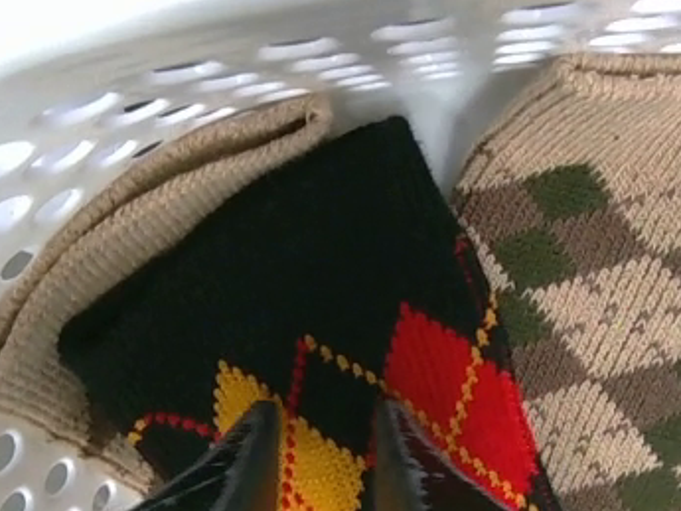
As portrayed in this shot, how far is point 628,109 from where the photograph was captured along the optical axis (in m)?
0.124

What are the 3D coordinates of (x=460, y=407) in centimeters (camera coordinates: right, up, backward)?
(2.1, -2.7, -13.4)

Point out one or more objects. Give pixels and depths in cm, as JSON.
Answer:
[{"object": "black argyle sock", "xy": [346, 296], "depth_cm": 13.2}]

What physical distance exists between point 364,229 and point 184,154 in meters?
0.032

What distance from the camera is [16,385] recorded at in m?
0.122

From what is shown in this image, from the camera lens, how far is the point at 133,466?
14.6cm

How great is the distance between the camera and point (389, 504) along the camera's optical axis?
0.103 metres

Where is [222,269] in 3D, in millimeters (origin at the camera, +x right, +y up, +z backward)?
(-20, -3, -132)

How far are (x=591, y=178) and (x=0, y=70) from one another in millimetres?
94

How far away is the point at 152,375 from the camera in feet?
0.446

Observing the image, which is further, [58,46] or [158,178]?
[158,178]

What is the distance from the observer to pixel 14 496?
12.8 centimetres

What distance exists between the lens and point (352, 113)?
12.7 cm

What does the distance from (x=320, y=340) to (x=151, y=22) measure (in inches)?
2.95

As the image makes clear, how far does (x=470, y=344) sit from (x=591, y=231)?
28 mm

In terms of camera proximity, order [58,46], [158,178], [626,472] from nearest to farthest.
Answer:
[58,46]
[158,178]
[626,472]

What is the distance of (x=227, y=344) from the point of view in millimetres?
135

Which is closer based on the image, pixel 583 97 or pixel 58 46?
pixel 58 46
